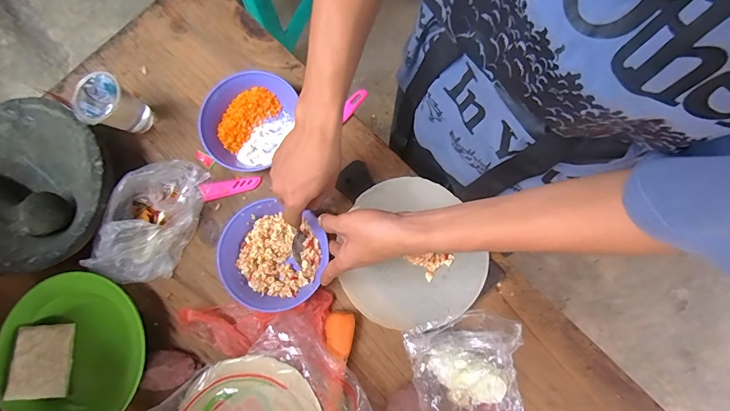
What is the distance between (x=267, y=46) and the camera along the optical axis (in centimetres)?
64.6

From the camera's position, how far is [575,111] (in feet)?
0.798

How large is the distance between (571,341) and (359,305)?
290mm

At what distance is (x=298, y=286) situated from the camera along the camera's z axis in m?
0.556

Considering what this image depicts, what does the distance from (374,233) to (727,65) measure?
28.2 cm

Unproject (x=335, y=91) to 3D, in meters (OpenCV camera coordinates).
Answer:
(-0.030, -0.116, 0.403)

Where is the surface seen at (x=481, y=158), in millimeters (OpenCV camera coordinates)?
(130, -52, 441)

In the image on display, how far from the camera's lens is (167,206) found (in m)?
0.553

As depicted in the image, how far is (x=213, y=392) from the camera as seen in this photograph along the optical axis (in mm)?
552

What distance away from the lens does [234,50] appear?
653mm

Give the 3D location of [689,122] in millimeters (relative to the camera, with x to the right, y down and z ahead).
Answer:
(176, -45, 215)

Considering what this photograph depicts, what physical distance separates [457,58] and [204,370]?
20.44 inches

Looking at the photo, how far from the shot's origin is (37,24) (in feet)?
6.689

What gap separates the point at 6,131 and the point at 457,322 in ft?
2.342

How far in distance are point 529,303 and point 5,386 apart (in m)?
0.750

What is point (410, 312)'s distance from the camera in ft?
1.762

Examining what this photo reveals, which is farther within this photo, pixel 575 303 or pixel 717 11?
pixel 575 303

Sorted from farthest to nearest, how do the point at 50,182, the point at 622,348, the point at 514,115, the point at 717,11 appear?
the point at 622,348, the point at 50,182, the point at 514,115, the point at 717,11

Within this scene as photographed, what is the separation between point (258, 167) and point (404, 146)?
22.6 cm

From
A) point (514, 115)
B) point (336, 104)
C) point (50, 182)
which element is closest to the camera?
point (514, 115)

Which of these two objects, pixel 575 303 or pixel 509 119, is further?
pixel 575 303

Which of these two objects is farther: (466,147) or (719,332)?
(719,332)

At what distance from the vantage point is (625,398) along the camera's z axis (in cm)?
52.6
